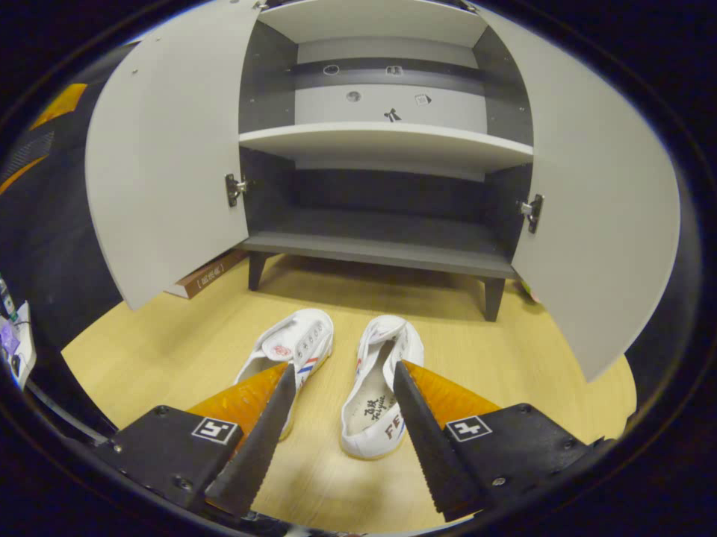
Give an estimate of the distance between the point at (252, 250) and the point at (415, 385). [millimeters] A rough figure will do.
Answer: About 403 mm.
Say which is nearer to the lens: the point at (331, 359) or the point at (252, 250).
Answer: The point at (331, 359).
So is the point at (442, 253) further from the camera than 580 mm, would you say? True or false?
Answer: False.
